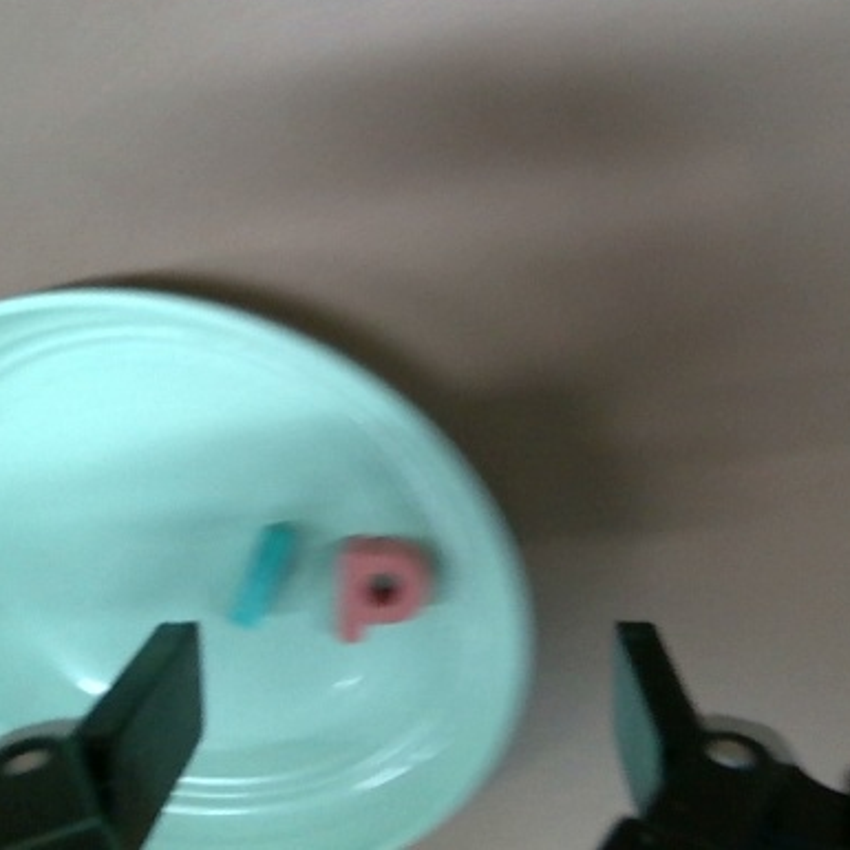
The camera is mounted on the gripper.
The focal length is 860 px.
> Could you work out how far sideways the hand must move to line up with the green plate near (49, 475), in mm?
Left: 102 mm
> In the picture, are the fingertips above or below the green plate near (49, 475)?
Below
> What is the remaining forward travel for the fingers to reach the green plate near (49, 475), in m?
0.070 m
